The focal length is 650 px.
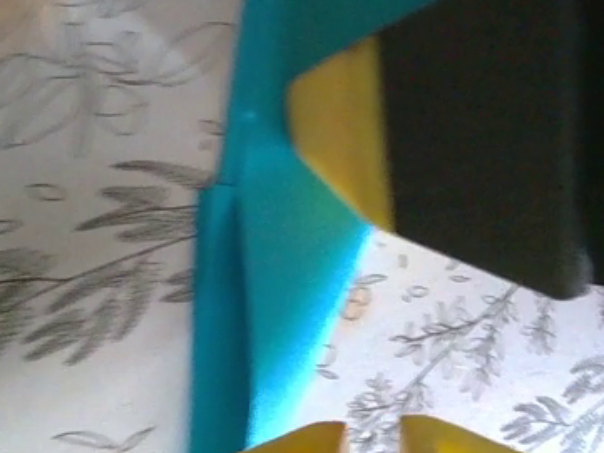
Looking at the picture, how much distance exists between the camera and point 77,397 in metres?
0.13

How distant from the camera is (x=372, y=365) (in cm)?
16.3

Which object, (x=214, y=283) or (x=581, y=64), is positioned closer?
(x=581, y=64)

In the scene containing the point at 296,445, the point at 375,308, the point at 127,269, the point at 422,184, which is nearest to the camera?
the point at 296,445

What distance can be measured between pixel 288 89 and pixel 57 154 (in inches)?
1.90

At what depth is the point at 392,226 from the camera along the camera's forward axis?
0.387ft

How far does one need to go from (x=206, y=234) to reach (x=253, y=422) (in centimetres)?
4.3

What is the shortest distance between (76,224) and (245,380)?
0.159 ft

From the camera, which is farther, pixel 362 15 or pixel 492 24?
pixel 362 15

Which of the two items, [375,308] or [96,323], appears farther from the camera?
[375,308]

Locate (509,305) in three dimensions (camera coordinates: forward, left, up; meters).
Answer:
(0.184, -0.060, -0.023)

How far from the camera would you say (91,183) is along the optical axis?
12.9cm

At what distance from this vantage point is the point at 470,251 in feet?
0.37

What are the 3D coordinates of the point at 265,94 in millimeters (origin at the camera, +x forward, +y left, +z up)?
(141, 8, 29)

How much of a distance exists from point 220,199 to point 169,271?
18 mm

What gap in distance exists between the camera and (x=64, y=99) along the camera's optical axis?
12.5 centimetres

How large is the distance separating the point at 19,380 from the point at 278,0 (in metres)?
0.09

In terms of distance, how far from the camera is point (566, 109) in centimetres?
9.7

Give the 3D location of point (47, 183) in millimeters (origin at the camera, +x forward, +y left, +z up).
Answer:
(126, 47, 8)

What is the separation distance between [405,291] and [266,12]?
0.249ft

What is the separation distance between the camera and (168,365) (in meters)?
0.14

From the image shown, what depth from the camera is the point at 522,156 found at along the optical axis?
102mm

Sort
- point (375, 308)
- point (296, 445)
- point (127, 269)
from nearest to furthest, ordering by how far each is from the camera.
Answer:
point (296, 445)
point (127, 269)
point (375, 308)
